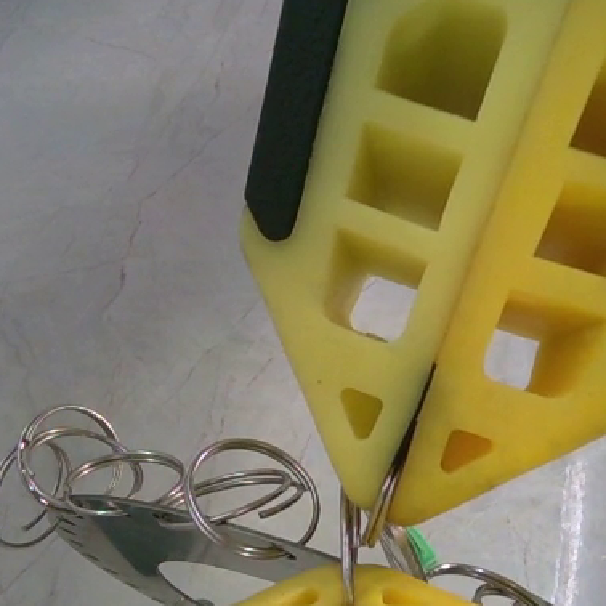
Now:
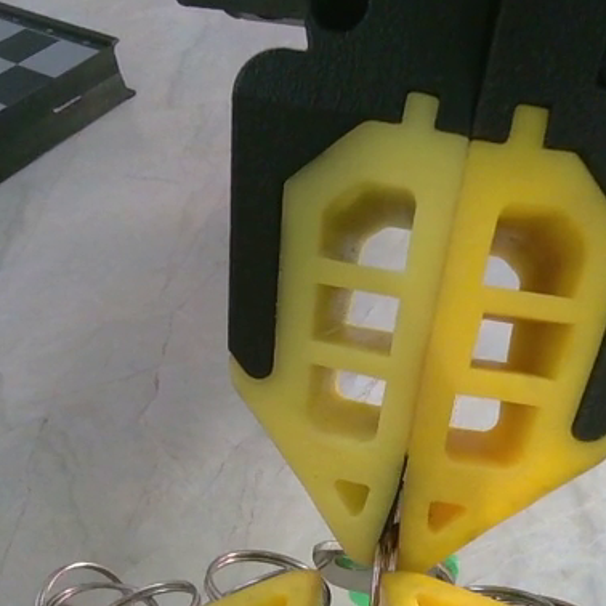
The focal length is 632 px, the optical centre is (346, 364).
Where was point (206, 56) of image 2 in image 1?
out of view
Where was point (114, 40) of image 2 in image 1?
out of view
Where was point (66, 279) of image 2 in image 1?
[20, 152]
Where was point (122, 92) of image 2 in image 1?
out of view
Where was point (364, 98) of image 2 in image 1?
moved
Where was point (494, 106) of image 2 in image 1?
moved
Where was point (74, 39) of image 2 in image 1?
out of view
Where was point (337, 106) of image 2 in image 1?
moved
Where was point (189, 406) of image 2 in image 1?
[158, 304]
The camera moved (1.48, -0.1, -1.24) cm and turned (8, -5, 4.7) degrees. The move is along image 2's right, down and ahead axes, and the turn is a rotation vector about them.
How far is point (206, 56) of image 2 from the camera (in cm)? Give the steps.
Match in image 1: out of view, so can't triangulate
Depth ≈ 50.8 cm
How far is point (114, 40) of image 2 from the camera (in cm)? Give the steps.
Match in image 1: out of view, so can't triangulate
Depth ≈ 44.2 cm
